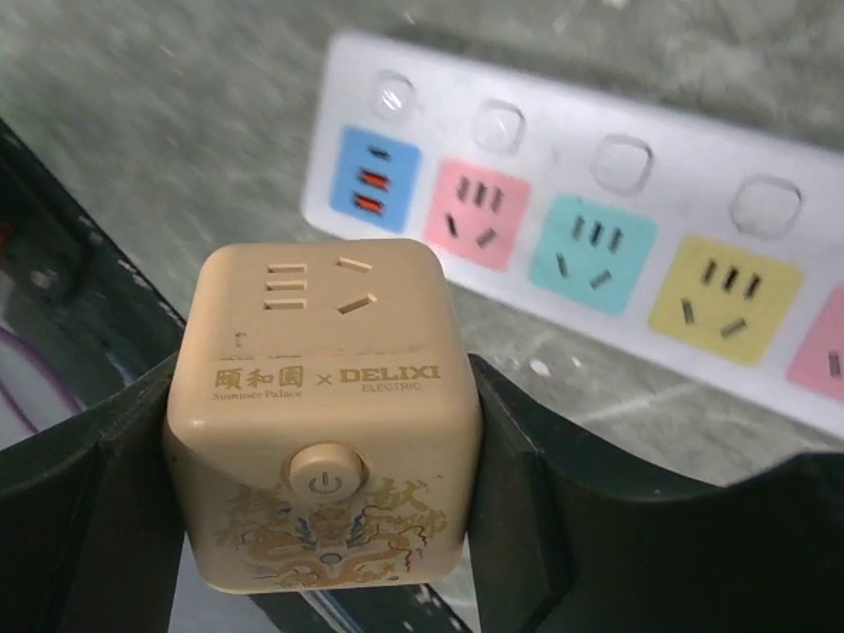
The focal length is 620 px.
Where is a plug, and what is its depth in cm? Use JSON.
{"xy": [324, 426], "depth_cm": 10.4}
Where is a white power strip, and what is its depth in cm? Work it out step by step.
Position in the image: (741, 253)
Edges: (618, 346), (675, 113)
Apparent size = sqrt((675 - 618)**2 + (346 - 113)**2) = 240 px
True size ~ 7.7 cm
Distance from the camera = focal length * true size / apparent size = 620 * 7.7 / 240 = 19.9 cm
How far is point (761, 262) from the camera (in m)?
0.184
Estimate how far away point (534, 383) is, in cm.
26.3
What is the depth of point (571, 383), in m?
0.255
